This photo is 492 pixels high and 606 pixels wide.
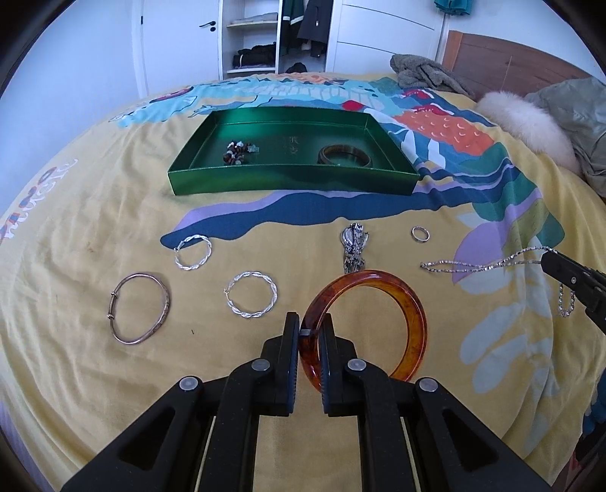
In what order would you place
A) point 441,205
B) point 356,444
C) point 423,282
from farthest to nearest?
1. point 441,205
2. point 423,282
3. point 356,444

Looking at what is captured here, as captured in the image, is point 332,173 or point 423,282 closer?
point 423,282

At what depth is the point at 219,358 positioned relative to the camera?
147 millimetres

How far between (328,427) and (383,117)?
50.6 cm

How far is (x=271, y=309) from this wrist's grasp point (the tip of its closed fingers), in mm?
50

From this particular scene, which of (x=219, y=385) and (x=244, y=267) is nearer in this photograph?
(x=219, y=385)

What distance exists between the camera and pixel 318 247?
0.691ft

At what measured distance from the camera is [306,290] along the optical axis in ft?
0.603

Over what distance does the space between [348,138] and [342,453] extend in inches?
16.33

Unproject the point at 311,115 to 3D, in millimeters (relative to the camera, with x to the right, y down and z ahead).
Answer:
(6, -265, 376)

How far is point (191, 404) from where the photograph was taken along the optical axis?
0.175 ft

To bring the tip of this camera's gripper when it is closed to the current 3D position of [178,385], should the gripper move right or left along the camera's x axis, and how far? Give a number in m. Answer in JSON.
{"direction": "left", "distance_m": 0.043}

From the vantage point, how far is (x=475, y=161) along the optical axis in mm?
327

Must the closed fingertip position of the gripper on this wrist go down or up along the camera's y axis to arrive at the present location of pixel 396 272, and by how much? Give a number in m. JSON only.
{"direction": "up", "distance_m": 0.022}

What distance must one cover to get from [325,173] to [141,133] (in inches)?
17.22

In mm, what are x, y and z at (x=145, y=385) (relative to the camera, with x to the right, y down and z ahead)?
(-122, 96, 123)

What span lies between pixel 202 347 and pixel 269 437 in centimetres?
8.0

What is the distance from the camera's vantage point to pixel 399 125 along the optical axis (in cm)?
37.2

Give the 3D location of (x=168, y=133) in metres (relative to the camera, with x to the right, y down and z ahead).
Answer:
(-0.276, -0.246, 0.352)

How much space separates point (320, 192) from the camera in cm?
25.7

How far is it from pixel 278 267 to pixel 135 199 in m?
0.223

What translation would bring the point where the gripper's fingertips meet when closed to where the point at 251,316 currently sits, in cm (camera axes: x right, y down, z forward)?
(-4.2, 0.9, 3.7)

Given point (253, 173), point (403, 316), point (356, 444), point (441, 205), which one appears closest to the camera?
point (356, 444)

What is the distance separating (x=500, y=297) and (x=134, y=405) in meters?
0.343

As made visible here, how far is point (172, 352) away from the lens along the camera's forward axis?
5.70 inches

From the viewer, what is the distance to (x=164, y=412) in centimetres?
4.8

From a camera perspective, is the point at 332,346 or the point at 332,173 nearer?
the point at 332,346
